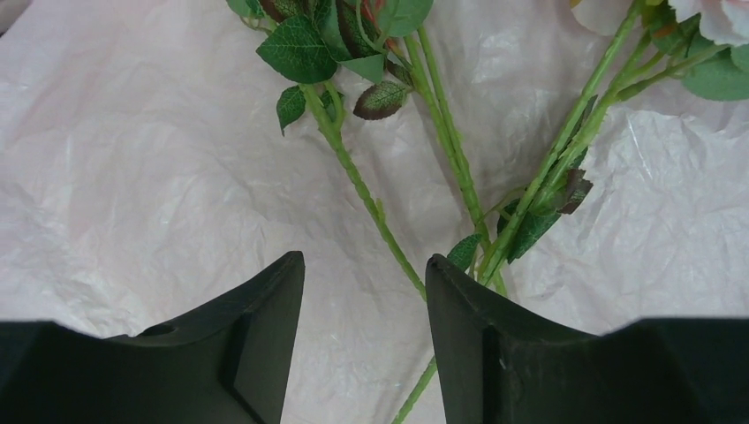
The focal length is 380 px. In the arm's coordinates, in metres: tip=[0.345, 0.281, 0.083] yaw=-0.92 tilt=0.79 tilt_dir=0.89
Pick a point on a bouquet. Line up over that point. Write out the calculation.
Bouquet: at (679, 39)
Spot straight below the gripper: (386, 240)
Gap right in the image ≈ 0.108 m
Gap up in the image ≈ 0.080 m
Image right, in the arm's axes = (cos(yaw), sin(yaw)) = (cos(-0.92), sin(-0.92)) = (0.606, -0.796)
Image up, in the arm's axes = (-sin(yaw), cos(yaw)) = (0.796, 0.606)
Move = gap right * image right + gap up * image up = 0.108 * (0.606, -0.796) + 0.080 * (0.796, 0.606) = (0.129, -0.037) m
Target = tip + move = (0.345, 0.281) + (0.129, -0.037) = (0.474, 0.244) m
Distance to move = sqrt(0.129^2 + (-0.037)^2) = 0.134 m
Already lined up (within 0.02 m)? 0.134 >= 0.02, so no
